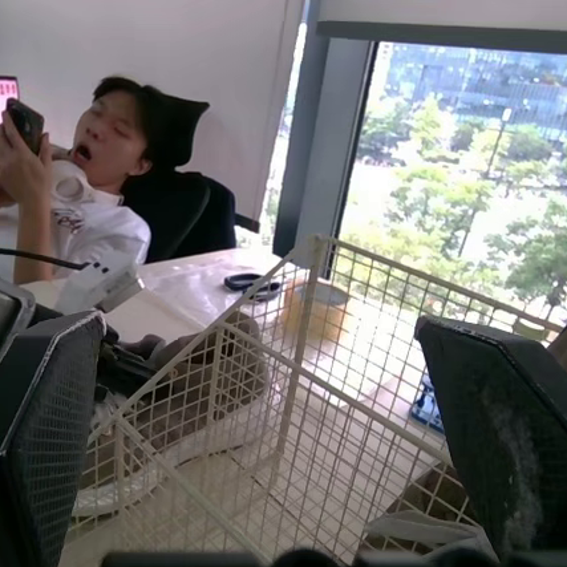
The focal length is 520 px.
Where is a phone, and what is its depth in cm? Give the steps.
Position in the image: (27, 118)
Opposite edges: (15, 99), (41, 141)
Span in the image = √((41 − 15)² + (141 − 99)²) = 49 px
Real span ≈ 8.0 cm
Distance = focal length × real span / span in the image = 520 × 8.0 / 49 = 84.9 cm
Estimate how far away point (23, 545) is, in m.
0.065
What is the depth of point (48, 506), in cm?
7.0
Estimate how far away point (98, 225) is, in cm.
90.2
